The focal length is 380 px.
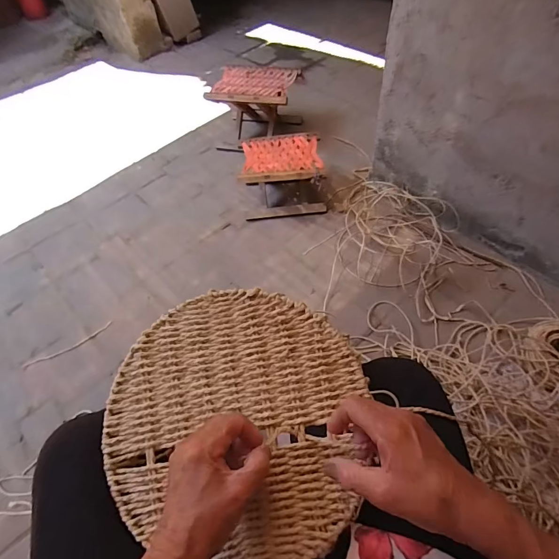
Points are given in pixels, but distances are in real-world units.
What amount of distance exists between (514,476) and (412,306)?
45.5cm

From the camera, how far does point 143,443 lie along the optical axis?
0.399 m

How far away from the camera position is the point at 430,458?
294 millimetres

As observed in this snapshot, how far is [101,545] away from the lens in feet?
1.230

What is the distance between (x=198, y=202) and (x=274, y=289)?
510mm

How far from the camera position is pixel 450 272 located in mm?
1102

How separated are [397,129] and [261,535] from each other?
1.157 metres

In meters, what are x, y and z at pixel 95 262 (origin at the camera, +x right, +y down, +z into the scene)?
(-0.614, -0.057, 1.255)

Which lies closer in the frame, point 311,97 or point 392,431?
point 392,431

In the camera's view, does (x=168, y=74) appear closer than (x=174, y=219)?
No

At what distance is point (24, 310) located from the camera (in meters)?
1.162

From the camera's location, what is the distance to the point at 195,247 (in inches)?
50.24

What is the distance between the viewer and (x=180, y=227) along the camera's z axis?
1.342 m

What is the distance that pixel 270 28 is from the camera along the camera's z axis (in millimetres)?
2447

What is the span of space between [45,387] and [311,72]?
1.943m

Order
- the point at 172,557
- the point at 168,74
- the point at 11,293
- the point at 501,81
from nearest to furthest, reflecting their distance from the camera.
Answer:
the point at 172,557
the point at 501,81
the point at 11,293
the point at 168,74

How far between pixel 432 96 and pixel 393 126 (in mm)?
165

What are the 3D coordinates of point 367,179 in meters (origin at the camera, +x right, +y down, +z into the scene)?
(0.331, -0.377, 1.414)

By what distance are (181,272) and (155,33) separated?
1839mm

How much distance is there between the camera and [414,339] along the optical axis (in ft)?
3.320

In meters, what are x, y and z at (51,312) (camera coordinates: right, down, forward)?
(-0.687, 0.100, 1.136)

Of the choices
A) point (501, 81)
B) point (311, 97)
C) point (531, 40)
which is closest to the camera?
point (531, 40)

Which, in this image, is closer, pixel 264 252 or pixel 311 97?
pixel 264 252
